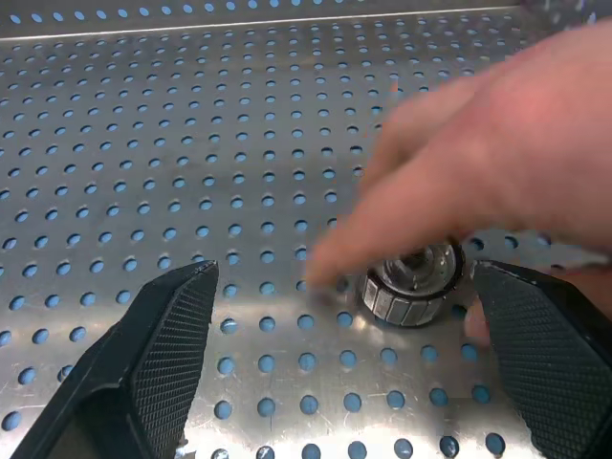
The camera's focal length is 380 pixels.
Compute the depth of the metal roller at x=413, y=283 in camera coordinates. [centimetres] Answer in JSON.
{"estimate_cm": 14.8}
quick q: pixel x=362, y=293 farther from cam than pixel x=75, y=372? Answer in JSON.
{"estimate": true}
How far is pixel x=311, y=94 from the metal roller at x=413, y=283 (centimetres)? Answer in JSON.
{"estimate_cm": 15.5}
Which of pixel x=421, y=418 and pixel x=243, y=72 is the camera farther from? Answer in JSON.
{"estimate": "pixel x=243, y=72"}
